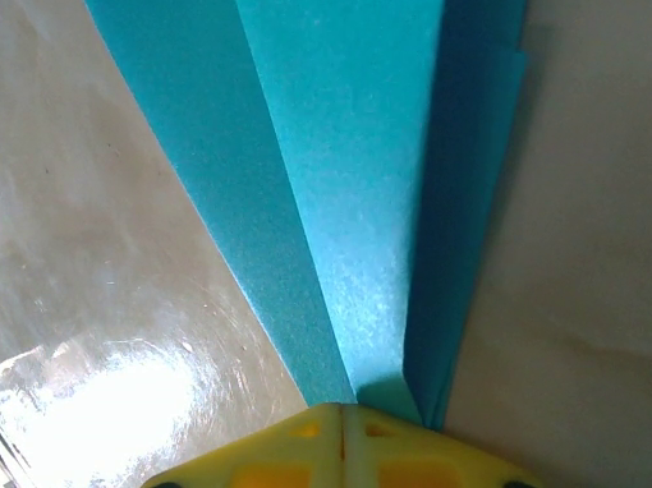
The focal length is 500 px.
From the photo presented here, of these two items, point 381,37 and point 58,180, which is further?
point 58,180

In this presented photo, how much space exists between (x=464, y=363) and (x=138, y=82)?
80 millimetres

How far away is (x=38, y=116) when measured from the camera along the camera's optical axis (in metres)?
0.14

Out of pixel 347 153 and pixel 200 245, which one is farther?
pixel 200 245

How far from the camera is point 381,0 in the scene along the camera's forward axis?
2.35 inches

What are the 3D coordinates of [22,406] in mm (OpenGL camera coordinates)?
(-148, -80, -248)

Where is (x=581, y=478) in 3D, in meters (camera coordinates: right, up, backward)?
(0.034, -0.032, -0.066)

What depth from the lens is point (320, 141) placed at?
2.90 inches

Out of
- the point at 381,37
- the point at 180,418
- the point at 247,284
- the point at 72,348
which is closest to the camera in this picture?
the point at 381,37

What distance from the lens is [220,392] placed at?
121 millimetres

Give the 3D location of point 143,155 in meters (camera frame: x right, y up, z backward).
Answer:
(-0.040, 0.019, -0.110)

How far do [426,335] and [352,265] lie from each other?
0.01 metres

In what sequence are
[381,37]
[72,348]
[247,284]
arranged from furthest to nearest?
1. [72,348]
2. [247,284]
3. [381,37]

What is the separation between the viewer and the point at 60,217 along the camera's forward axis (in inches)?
5.85

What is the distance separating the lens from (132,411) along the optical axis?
16.0 centimetres

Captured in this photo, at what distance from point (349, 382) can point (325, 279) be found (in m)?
0.02

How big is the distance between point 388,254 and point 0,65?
0.13 meters

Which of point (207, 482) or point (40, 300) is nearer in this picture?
point (207, 482)

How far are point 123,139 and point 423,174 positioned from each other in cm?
7.7

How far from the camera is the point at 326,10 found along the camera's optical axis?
0.07 metres

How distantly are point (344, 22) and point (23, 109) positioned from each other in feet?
0.39

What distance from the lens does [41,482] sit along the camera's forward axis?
0.27m

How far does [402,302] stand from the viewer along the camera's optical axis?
0.244ft
